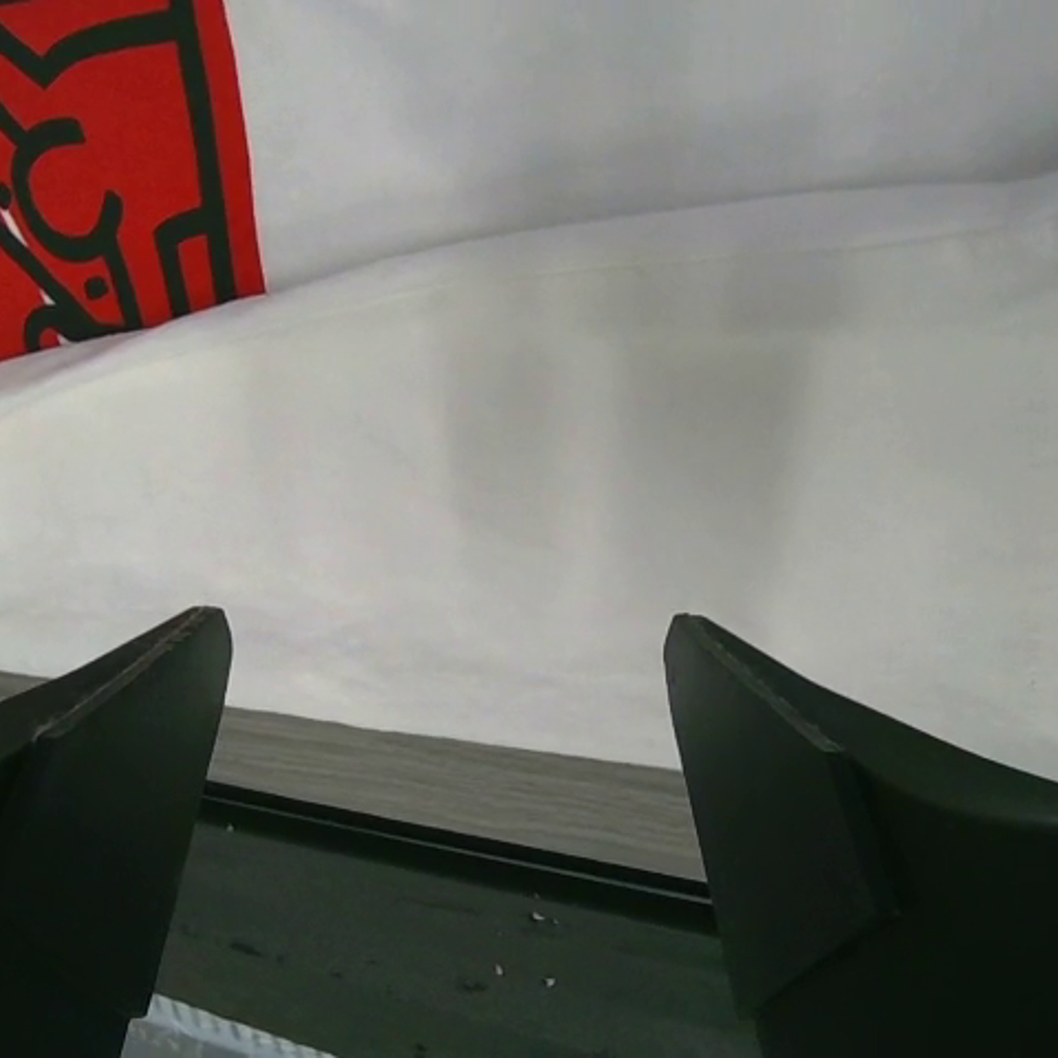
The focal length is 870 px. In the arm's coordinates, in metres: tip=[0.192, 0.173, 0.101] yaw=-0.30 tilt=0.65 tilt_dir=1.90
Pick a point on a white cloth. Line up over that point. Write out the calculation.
White cloth: pixel (847, 428)
Where the gripper would land: (583, 489)
Offset right in the image ≈ 0.061 m
Offset up in the image ≈ 0.023 m
Image right, in the arm's axes = (cos(yaw), sin(yaw)) = (cos(-0.30), sin(-0.30)) = (0.955, -0.296)
Image up, in the arm's axes = (-sin(yaw), cos(yaw)) = (0.296, 0.955)
Move = offset right * image right + offset up * image up = 0.061 * (0.955, -0.296) + 0.023 * (0.296, 0.955) = (0.065, 0.004) m
Target = tip + move = (0.192, 0.173) + (0.065, 0.004) = (0.257, 0.177) m
Distance to move = sqrt(0.065^2 + 0.004^2) = 0.065 m
Lined up before the move (within 0.02 m)? 0.065 >= 0.02, so no
